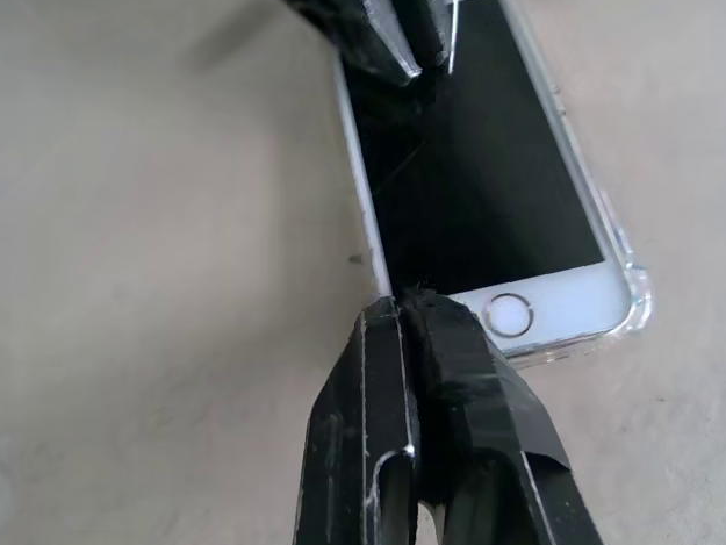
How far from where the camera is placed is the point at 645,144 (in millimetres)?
114

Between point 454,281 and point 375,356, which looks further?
point 454,281

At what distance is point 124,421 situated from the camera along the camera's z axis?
11.3 cm

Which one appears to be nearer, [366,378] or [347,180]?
[366,378]

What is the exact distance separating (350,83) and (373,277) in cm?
5.6

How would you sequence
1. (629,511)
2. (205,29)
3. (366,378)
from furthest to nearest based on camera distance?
(205,29), (629,511), (366,378)

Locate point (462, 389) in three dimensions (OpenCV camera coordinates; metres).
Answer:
(0.014, 0.016, 0.062)

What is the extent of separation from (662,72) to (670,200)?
0.036 meters

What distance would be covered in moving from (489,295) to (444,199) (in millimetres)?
25

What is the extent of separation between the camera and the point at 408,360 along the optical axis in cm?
7.2

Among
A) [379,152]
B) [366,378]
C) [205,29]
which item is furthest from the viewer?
[205,29]

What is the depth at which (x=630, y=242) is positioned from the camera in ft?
0.355

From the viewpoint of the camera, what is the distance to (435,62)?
12.1cm

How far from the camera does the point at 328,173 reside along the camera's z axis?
12.3 cm

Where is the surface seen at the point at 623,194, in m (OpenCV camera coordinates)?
(0.063, -0.019, 0.111)

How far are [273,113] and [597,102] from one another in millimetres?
87

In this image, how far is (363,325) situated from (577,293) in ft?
0.178

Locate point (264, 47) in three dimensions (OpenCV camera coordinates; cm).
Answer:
(-3.0, -6.8, 13.6)

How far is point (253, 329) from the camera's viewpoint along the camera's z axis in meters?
0.115

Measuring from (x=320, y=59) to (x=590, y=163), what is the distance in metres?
0.078

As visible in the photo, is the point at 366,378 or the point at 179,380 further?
the point at 179,380

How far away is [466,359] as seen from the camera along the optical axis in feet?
0.222

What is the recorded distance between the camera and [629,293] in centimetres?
10.4
